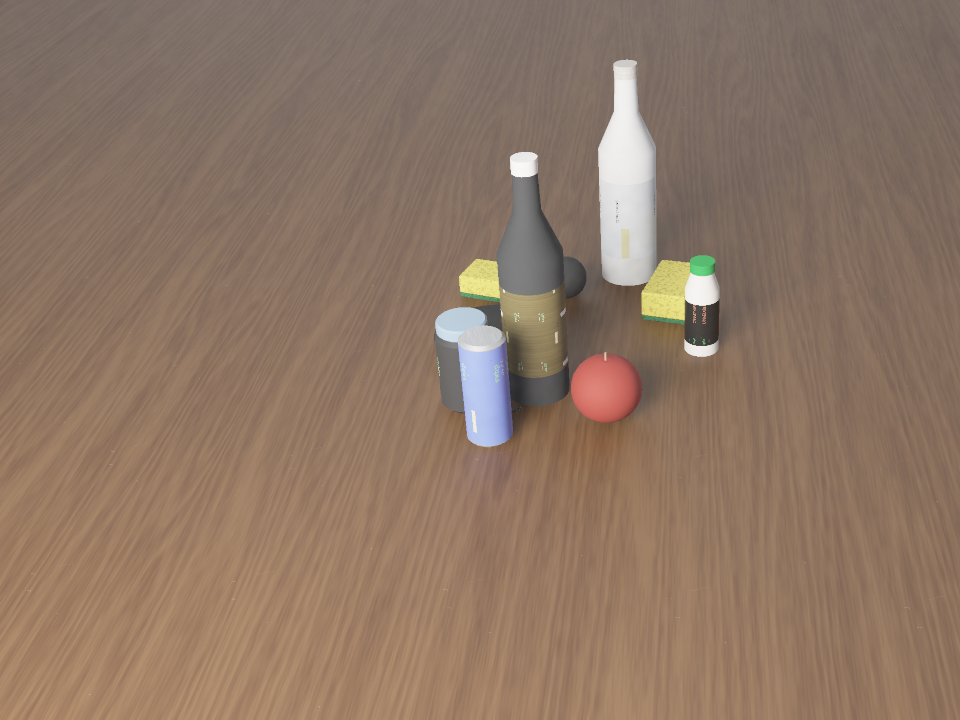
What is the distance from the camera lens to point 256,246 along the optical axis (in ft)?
6.426

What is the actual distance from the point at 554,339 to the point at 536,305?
0.054 meters

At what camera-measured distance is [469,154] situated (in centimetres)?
220.6

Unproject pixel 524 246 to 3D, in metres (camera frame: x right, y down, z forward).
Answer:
(0.049, -0.126, 1.425)

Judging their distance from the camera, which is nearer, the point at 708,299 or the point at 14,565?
the point at 14,565

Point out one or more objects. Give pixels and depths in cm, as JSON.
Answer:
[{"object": "sponge", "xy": [666, 293], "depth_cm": 165.1}]

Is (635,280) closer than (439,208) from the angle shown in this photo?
Yes

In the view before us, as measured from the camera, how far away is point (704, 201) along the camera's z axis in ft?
6.471

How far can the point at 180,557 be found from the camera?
1.333 metres

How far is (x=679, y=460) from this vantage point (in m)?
1.410

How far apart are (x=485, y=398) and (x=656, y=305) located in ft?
1.134

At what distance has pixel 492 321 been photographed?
1.689 metres

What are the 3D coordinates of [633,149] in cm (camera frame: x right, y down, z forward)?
(19.9, -27.3, 166.3)

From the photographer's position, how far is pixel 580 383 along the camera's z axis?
145.2 centimetres

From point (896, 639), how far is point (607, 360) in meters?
0.454

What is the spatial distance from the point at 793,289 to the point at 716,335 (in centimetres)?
19.5

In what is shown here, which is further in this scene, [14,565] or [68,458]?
[68,458]

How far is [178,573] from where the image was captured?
1.312 meters
